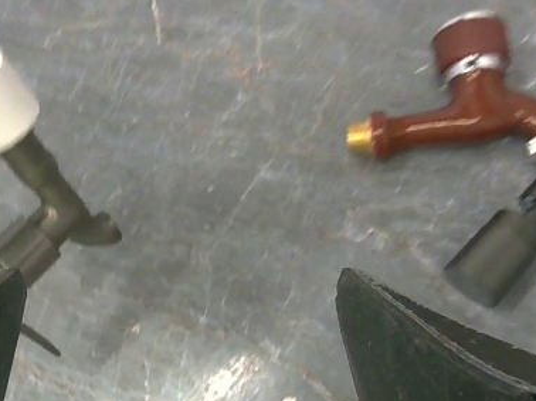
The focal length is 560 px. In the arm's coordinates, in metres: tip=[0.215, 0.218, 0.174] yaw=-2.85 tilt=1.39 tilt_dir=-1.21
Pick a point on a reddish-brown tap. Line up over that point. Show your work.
Reddish-brown tap: at (484, 111)
Spot straight below the gripper: (292, 389)
Error right in the picture ≈ 0.117 m
Error up in the picture ≈ 0.125 m
Picture right, in the arm's axes = (cos(yaw), sin(yaw)) = (cos(-2.85), sin(-2.85)) = (-0.958, -0.287)
Picture up, in the arm's axes = (-sin(yaw), cos(yaw)) = (0.287, -0.958)
Move = error right × picture right + error up × picture up = 0.117 × (-0.958, -0.287) + 0.125 × (0.287, -0.958) = (-0.076, -0.153) m
Target = tip + move = (0.215, 0.218) + (-0.076, -0.153) = (0.139, 0.065) m
Length of the move = √((-0.076)² + (-0.153)²) = 0.171 m
Already lined up (within 0.02 m)? 0.171 ≥ 0.02, so no
